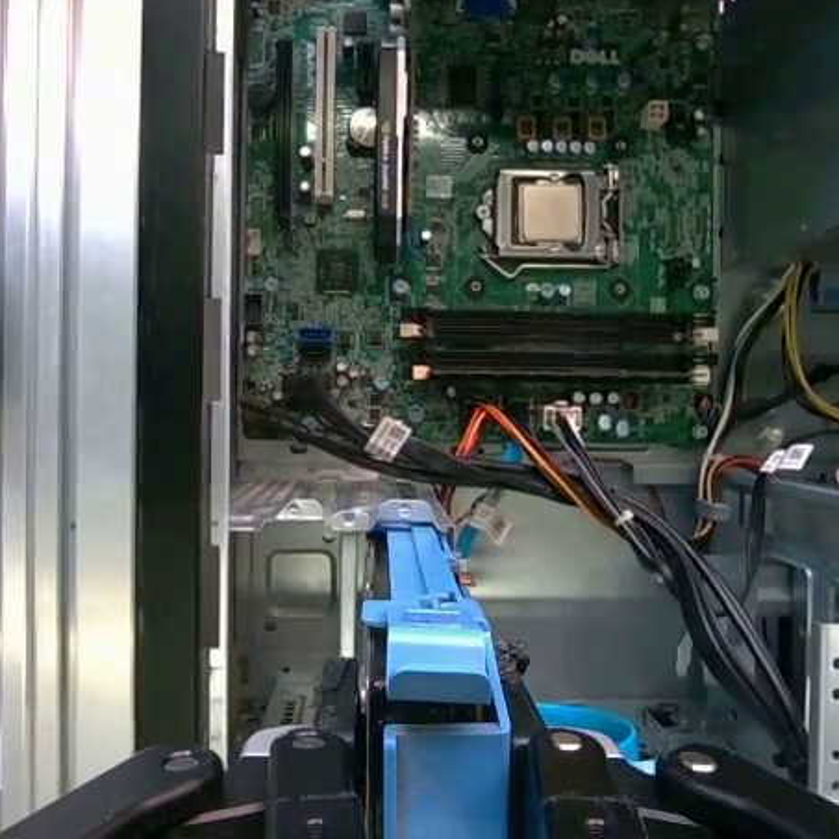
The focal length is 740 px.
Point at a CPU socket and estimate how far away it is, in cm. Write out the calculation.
Pixel: (543, 217)
Endpoints: (480, 221), (617, 219)
Span in the image = sqrt((617 - 480)^2 + (221 - 219)^2) = 137 px
True span: about 7.1 cm
Distance from the camera = focal length * true span / span in the image = 740 * 7.1 / 137 = 38.4 cm
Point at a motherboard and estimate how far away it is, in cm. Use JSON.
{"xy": [478, 213], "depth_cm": 37.5}
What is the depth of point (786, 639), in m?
0.382
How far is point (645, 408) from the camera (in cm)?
37.9
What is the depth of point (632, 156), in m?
0.379
